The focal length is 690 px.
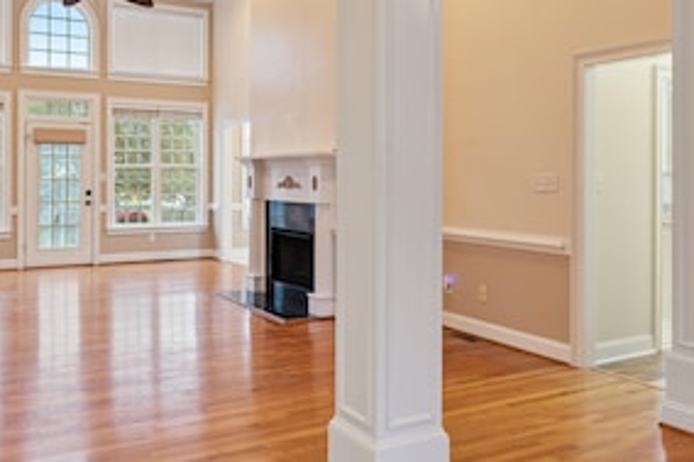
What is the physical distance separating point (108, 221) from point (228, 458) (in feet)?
23.9

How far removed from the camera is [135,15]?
972cm

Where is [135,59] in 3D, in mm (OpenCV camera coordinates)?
(-3111, -2513, 9789)

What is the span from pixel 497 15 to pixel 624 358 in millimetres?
2640

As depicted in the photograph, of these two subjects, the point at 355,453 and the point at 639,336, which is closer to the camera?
the point at 355,453

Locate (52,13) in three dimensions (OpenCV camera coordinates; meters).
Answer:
(-4.14, -3.05, 9.27)

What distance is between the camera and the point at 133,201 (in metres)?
9.99

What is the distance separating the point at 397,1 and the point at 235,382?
276cm

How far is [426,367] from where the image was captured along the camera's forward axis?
2533 mm

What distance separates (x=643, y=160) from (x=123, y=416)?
394 cm

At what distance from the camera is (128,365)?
4641 mm

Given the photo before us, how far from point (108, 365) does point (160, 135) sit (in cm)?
613

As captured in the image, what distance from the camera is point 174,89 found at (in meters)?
10.1

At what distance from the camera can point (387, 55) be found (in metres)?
2.37

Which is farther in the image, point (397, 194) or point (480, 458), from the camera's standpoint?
point (480, 458)

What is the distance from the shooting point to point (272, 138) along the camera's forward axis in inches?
284

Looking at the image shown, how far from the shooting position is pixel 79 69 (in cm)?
944

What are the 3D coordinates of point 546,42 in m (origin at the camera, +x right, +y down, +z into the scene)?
(1.37, -1.32, 4.80)

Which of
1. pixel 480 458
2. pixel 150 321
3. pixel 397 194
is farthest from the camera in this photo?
pixel 150 321

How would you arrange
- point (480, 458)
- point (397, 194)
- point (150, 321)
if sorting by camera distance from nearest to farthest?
point (397, 194) → point (480, 458) → point (150, 321)

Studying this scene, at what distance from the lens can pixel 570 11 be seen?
4.62 meters

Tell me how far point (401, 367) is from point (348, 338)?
0.76 ft
